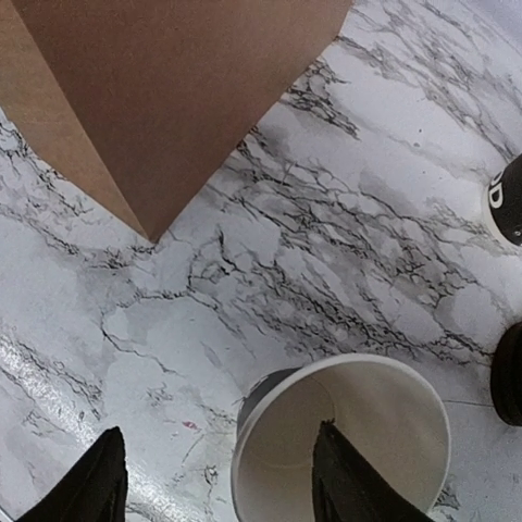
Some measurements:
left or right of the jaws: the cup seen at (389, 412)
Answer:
right
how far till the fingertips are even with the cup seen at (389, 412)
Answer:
41 millimeters
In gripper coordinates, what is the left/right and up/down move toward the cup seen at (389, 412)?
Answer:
79 millimeters right / 41 millimeters down
